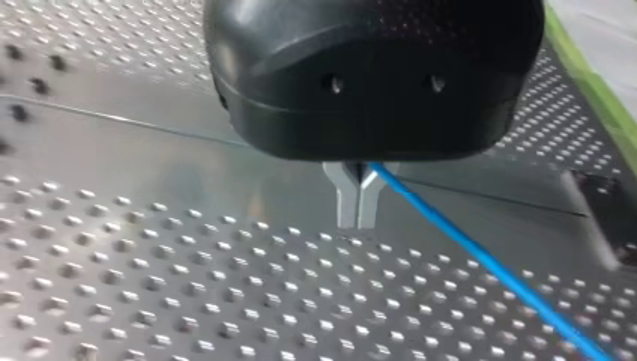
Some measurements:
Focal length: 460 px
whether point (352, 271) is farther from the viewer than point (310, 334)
yes

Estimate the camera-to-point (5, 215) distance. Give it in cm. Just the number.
24.0

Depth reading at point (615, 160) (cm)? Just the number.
44.0

